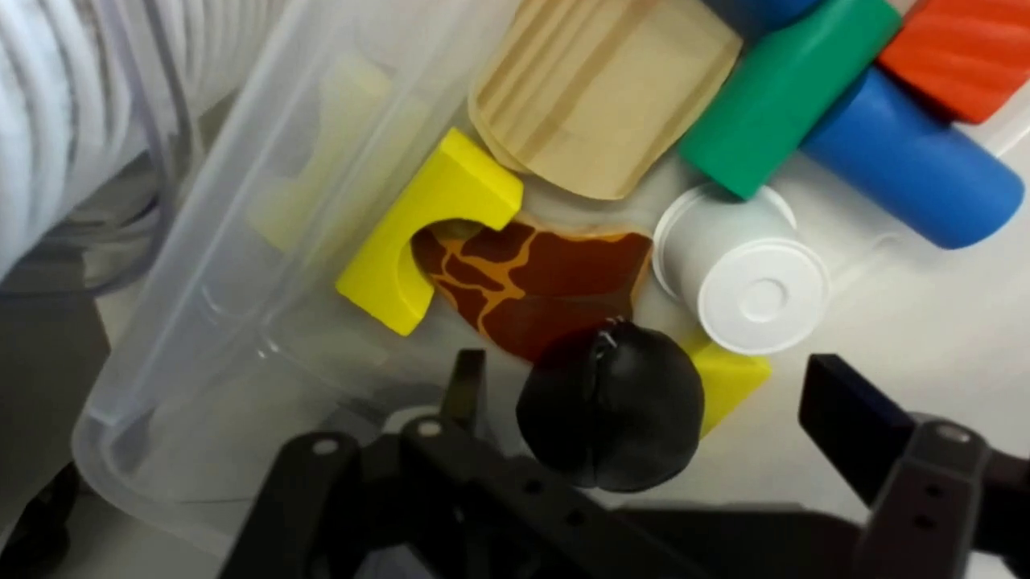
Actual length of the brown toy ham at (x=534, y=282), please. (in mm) approximately 70 mm
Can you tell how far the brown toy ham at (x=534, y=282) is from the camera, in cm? approximately 20.3 cm
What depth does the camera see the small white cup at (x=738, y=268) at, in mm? approximately 171 mm
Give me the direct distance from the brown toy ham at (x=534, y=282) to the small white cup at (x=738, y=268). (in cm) approximately 6.6 cm
